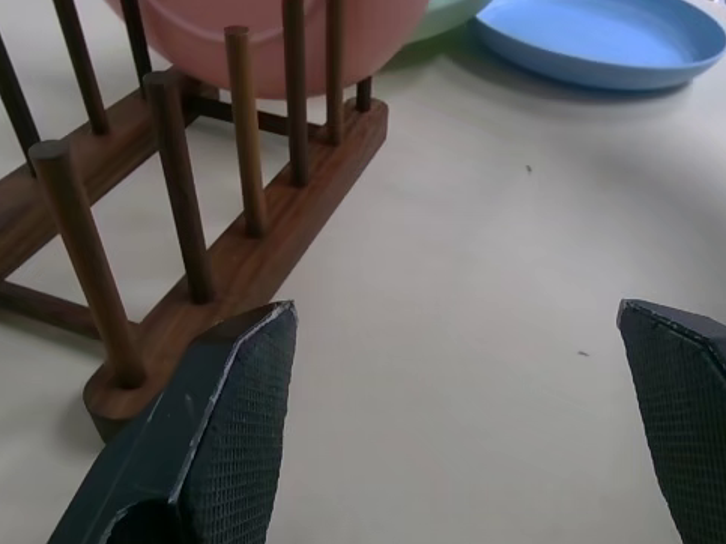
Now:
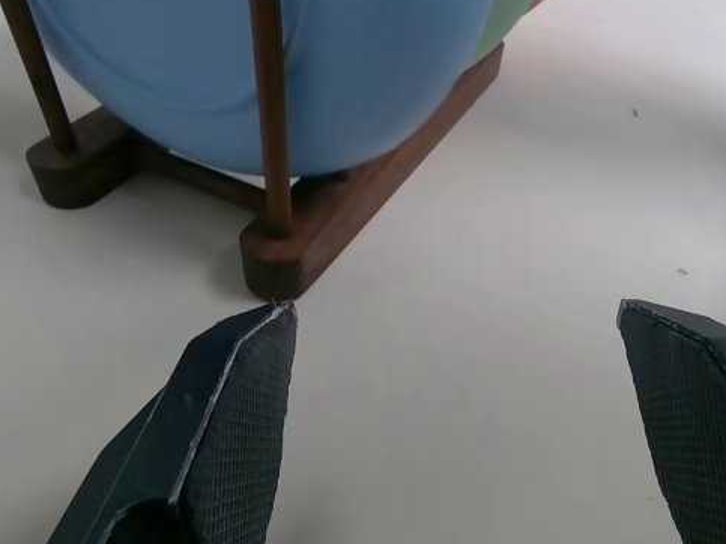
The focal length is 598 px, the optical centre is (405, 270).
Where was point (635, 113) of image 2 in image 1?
[532, 152]
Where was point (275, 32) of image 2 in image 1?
moved
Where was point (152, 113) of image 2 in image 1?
moved
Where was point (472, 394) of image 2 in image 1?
[377, 494]
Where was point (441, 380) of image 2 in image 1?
[344, 482]
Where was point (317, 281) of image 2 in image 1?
hidden
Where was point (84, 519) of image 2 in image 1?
on the gripper
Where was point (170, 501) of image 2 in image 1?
on the gripper
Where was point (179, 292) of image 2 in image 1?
[58, 417]
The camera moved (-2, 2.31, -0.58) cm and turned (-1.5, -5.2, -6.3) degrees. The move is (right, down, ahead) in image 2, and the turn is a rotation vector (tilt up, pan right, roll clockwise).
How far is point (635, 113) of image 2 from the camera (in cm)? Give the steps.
In image 1: (532, 152)
Lens distortion: small
With the camera's turn undone = (532, 152) rotated by (1.5, 5.2, 6.3) degrees = (604, 151)
Disparity in y = 151 - 113 = 38 px
Pixels from centre = 151 - 270 = -119 px
Depth = (focal length * move down - pixels from centre * move ahead) / disparity = (598 * 2.31 - (-119) * (-0.58)) / 38 = (1381.38 - 69.02) / 38 = 1312.36 / 38 = 34.5 cm
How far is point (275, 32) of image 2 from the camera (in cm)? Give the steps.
In image 1: it moved, so can't triangulate
Estimated depth ~ 14.3 cm
